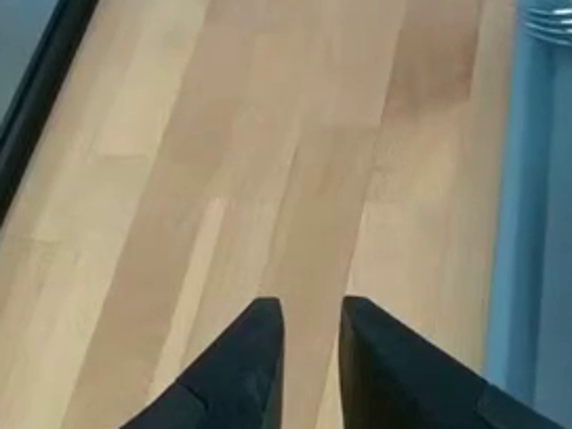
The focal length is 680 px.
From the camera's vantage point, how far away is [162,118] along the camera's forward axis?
18.11 inches

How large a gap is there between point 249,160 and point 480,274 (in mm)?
155

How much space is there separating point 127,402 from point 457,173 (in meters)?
0.222

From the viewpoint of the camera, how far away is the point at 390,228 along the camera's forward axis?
377mm

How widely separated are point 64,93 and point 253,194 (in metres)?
0.186

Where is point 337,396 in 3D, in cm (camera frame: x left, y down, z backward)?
(-2.5, 9.1, -34.4)

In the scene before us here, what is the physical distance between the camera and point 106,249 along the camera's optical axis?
424 mm

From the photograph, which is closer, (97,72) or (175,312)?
(175,312)

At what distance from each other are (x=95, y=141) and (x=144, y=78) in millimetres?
58

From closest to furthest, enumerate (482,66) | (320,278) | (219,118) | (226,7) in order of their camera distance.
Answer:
(320,278) → (482,66) → (219,118) → (226,7)

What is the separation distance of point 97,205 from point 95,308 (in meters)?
0.073

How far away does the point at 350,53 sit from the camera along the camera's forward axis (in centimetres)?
44.0

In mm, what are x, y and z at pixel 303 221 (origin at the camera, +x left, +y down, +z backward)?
(-9, 4, -394)

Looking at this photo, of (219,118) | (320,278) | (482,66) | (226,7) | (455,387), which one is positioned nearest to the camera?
(455,387)

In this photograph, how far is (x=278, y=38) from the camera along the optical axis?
46.2 cm

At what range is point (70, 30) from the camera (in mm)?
513

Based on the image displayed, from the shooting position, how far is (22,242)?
1.462 feet

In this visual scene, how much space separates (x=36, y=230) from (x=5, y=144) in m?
0.074

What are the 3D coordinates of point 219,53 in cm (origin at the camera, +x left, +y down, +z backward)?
(4.7, -11.2, -47.1)

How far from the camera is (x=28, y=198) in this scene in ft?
1.516

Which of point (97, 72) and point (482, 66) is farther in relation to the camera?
point (97, 72)

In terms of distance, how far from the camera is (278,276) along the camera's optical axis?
1.255ft

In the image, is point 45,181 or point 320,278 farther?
point 45,181
